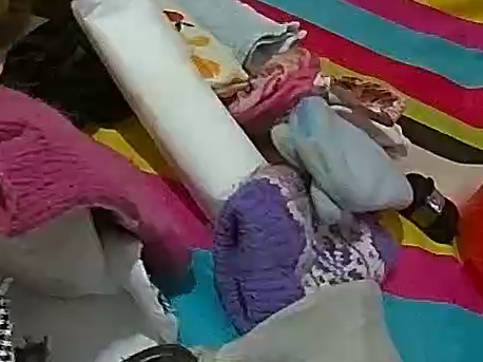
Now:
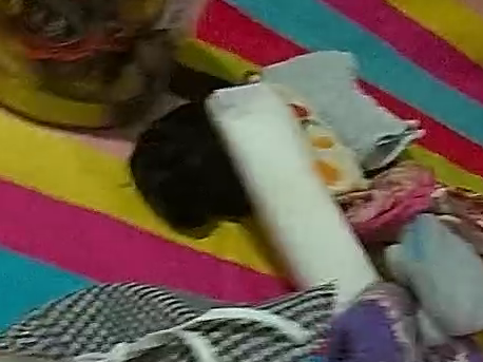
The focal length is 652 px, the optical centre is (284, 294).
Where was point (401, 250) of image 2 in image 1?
[287, 128]
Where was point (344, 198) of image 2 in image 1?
[224, 91]
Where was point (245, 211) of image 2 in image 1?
[120, 111]
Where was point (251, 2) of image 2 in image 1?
out of view
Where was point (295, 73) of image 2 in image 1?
out of view
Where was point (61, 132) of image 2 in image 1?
out of view
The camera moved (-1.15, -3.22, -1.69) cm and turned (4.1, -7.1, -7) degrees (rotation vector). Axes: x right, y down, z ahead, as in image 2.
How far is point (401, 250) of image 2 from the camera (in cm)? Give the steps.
In image 1: (287, 128)
Lens distortion: small
Without the rotation = (287, 128) rotated by (-4.1, 7.1, 7) degrees = (385, 182)
Disparity in y = 182 - 250 = -68 px
Pixels from centre = 182 - 294 = -112 px
Depth = (focal length * move down - pixels from centre * move ahead) / disparity = (652 * (-3.22) - (-112) * (-1.69)) / (-68) = (-2099.44 - 189.28) / (-68) = -2288.72 / (-68) = 33.7 cm
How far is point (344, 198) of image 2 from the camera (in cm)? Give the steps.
In image 1: (224, 91)
Lens distortion: too large to triangulate
Depth ≈ 37.2 cm
